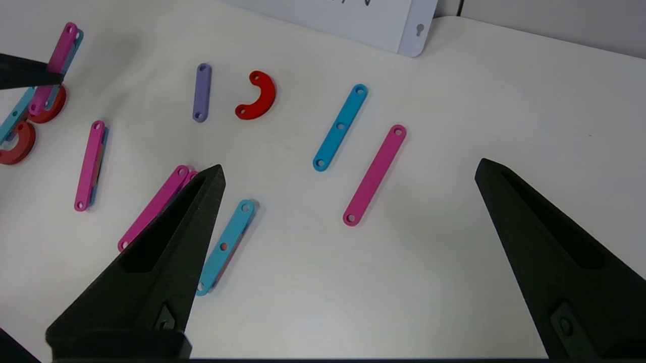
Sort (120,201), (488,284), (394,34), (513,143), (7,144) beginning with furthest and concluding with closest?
(7,144), (120,201), (394,34), (513,143), (488,284)

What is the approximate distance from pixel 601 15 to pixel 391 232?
31.1cm

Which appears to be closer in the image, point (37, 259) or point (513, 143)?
point (513, 143)

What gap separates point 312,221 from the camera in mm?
373

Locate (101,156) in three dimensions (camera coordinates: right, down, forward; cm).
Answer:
(-31.4, -4.1, 45.7)

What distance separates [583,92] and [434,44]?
17.0cm

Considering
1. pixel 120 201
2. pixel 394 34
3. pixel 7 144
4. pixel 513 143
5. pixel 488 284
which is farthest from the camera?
pixel 7 144

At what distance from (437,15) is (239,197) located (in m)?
0.337

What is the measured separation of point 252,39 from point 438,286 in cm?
39.9

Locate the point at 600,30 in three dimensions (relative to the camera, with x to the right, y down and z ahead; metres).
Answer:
(0.293, -0.166, 0.348)

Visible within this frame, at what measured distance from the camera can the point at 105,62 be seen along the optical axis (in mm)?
506

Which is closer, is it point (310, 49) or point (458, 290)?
point (458, 290)

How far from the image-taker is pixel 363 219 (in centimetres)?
36.3

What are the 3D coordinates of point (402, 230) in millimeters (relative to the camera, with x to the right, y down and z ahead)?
(82, 48, 352)

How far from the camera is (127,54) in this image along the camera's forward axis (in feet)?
1.642

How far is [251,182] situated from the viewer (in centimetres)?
40.1

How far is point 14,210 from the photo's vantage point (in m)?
0.463

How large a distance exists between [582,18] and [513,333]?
1.092 feet

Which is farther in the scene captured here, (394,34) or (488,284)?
(394,34)

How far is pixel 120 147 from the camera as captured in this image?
17.94 inches

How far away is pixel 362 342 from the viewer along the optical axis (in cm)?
32.9

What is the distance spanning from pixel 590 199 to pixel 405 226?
0.602 feet

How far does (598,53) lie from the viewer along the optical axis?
0.360 meters
